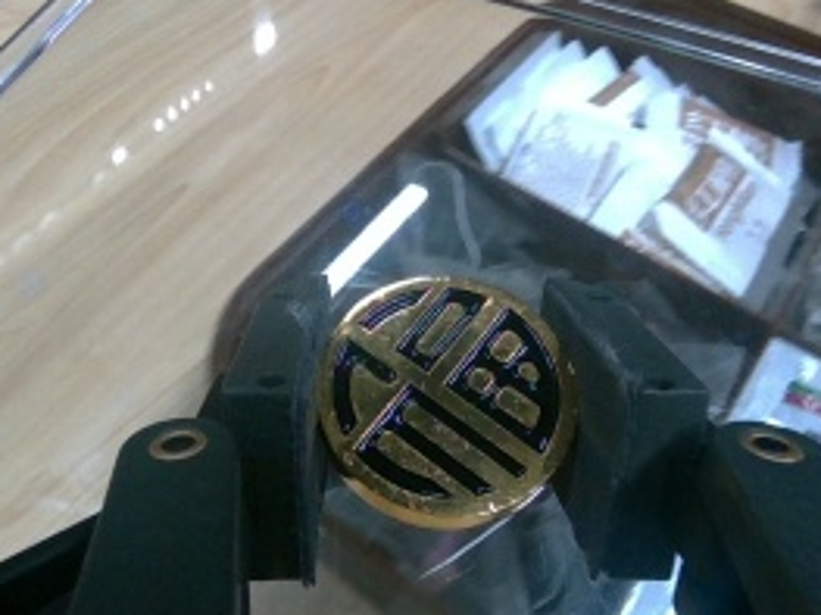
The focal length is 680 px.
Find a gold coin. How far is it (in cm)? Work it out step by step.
Location: (447, 401)
Opposite edges: (447, 279), (447, 526)
Size in pixels = 526 - 279 = 247 px
Actual size: about 3.5 cm
Distance = focal length * actual size / size in pixels = 680 * 3.5 / 247 = 9.6 cm
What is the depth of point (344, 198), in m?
0.210
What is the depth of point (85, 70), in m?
0.342
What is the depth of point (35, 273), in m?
0.275
